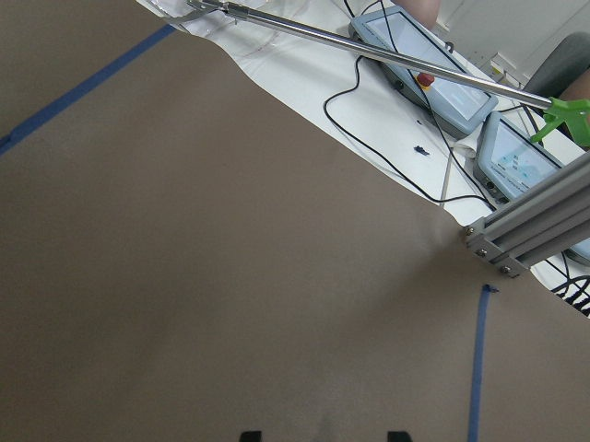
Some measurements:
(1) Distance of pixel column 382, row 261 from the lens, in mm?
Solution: It's 383 millimeters away.
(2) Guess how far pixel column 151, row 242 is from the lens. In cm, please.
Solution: Estimated at 29.2 centimeters.
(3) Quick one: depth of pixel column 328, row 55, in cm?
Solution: I'd say 72.9 centimeters.
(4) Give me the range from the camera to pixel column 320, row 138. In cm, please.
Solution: I'd estimate 43.2 centimeters.
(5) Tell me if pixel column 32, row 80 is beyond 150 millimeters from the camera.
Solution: yep
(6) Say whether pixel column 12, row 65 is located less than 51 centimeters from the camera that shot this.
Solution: yep
